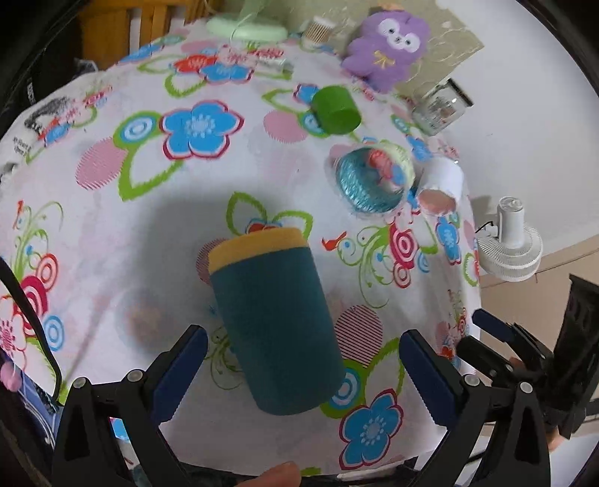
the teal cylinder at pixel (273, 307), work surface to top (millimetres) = 56
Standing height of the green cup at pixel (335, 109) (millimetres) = 46
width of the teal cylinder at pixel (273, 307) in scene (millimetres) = 61
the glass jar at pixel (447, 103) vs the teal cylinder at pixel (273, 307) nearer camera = teal cylinder
